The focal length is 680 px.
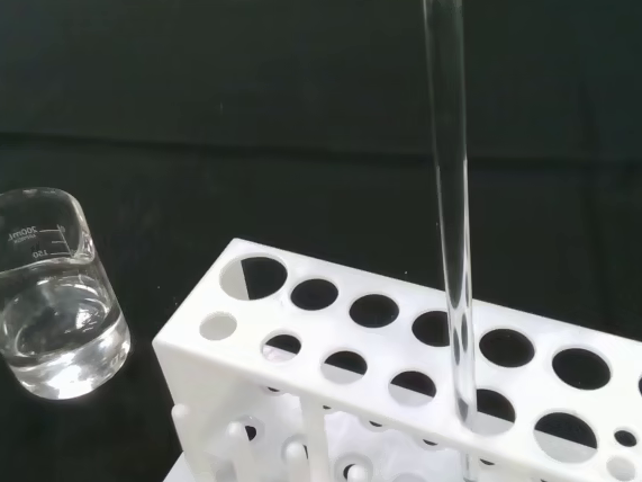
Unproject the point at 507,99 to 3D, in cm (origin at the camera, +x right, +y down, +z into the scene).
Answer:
(15.7, -11.9, 58.2)

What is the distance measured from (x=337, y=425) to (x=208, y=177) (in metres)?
0.247

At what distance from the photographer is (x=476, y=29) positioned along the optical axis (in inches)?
26.82

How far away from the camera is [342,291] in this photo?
0.306 metres

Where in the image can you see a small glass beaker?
(42, 293)

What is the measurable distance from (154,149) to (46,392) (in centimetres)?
24.3

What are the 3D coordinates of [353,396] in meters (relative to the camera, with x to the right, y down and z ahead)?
(0.012, 0.059, 0.260)

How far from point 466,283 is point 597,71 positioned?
1.528ft

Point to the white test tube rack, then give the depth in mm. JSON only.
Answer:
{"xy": [316, 354], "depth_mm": 278}

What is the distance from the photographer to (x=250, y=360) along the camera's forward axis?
0.915 feet

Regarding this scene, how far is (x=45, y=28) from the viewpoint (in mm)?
750

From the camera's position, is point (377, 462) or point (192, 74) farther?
point (192, 74)

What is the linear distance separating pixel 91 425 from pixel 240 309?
0.129 metres

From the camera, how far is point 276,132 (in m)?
0.570

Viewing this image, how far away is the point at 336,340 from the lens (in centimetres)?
28.3

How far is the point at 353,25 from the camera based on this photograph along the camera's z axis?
2.324ft

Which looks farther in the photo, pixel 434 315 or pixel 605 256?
pixel 605 256

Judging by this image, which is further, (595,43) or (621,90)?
(595,43)

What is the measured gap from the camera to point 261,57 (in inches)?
26.36

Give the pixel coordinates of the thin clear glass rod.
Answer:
[450, 208]
